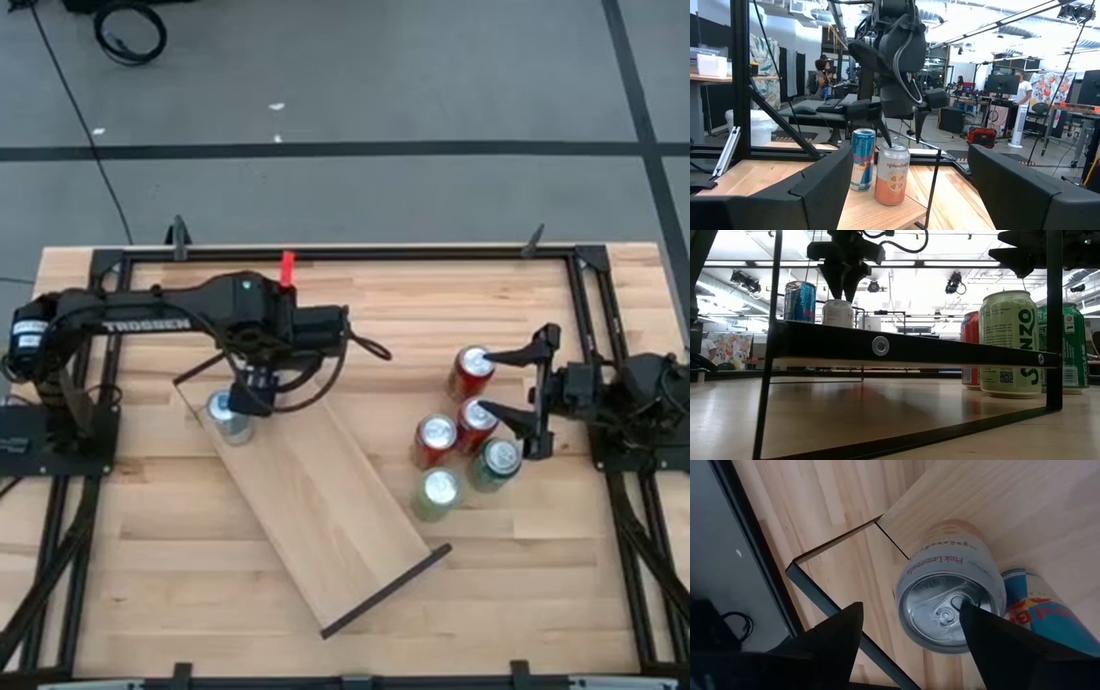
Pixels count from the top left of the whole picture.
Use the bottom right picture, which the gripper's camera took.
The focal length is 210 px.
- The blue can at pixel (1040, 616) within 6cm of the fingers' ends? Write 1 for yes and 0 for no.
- 0
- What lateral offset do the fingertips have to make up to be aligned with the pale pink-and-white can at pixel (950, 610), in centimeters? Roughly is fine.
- right: 2cm
